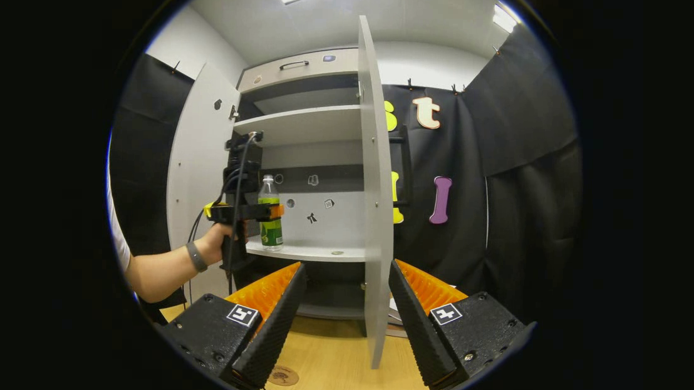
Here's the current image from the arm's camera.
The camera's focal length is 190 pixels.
Where along the depth axis is point (338, 235), counting from the camera? Reply in plain English. -> It's 730 mm away.
Relative to the camera, is point (440, 116) farther off than point (280, 96)? Yes or no? -> Yes.
What's the depth to point (412, 286)? Reply in plain English. -> Estimated at 107 mm.
Which is more close to camera, point (346, 206) or point (458, 213)? Reply in plain English. -> The nearer one is point (346, 206).
Find the depth of point (492, 219). Reply in plain English. -> Point (492, 219) sits about 889 mm away.
